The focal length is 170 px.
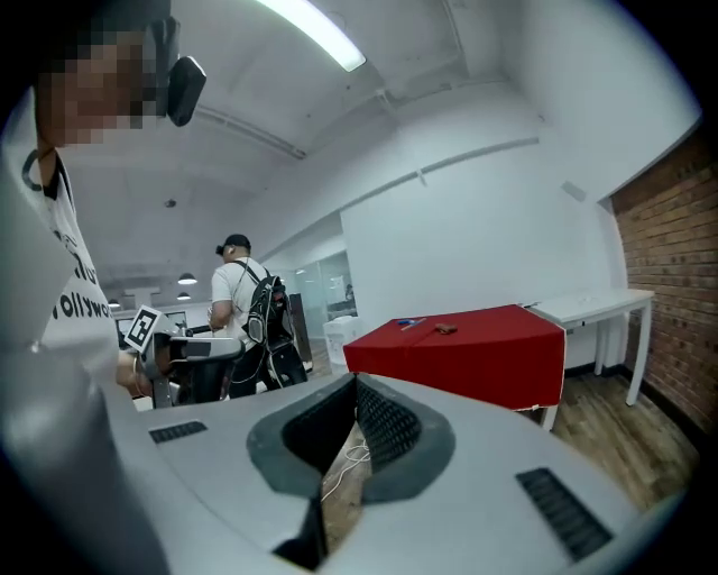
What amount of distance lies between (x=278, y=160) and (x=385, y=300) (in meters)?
2.946

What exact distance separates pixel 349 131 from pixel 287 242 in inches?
75.92

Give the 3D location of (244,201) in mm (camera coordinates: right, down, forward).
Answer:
(-2576, -1993, 3142)

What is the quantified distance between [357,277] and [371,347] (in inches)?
43.93

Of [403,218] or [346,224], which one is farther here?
[346,224]

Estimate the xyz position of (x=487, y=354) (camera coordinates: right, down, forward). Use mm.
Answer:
(577, 288, 623)

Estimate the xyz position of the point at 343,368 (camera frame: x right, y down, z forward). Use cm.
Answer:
(-14.3, 78.1, 158.2)

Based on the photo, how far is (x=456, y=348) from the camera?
70.3 cm

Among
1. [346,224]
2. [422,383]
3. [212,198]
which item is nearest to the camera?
[422,383]

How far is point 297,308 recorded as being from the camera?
8.845ft

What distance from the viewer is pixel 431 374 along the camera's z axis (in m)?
0.768

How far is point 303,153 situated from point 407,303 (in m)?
2.780

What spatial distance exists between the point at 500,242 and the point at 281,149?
306.3 cm

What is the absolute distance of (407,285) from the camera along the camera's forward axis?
1640 millimetres

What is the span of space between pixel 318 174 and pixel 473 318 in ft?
8.525

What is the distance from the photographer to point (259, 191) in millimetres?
3017

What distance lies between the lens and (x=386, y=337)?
110.2 centimetres

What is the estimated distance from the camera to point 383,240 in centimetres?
175.4

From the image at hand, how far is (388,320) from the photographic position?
69.76 inches

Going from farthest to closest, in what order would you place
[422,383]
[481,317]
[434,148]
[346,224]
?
[346,224] > [434,148] > [481,317] > [422,383]

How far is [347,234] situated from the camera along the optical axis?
2.002m

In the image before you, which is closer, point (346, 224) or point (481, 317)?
point (481, 317)
